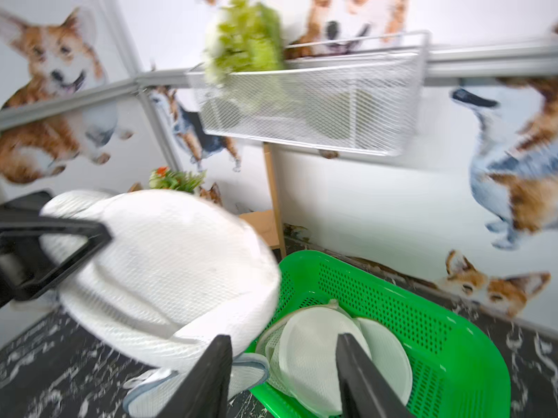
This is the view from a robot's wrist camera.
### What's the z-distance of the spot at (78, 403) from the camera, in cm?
44.6

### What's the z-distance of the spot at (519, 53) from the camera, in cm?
27.4

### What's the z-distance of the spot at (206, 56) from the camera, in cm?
35.2

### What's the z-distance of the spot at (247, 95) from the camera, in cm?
39.4

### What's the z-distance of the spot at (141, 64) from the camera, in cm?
71.3

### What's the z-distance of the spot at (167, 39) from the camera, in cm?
60.5

